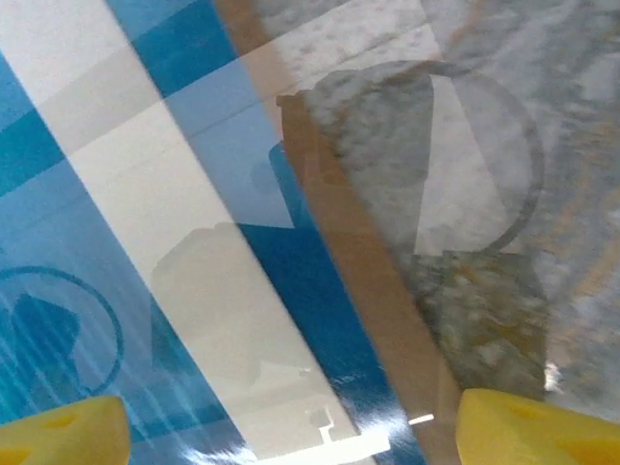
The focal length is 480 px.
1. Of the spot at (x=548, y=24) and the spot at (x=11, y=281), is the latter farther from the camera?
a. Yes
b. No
a
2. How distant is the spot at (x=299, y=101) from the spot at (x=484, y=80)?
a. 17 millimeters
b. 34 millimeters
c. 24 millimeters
b
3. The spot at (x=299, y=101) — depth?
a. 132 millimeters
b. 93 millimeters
b
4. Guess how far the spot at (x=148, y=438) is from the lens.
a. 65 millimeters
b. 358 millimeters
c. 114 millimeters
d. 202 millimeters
c
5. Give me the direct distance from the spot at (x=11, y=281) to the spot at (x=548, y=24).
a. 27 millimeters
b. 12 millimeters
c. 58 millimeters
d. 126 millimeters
d
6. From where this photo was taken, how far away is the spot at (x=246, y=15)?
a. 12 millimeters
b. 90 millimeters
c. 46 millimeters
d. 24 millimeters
b
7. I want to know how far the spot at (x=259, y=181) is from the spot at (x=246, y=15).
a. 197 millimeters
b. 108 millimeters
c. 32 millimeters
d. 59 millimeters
c
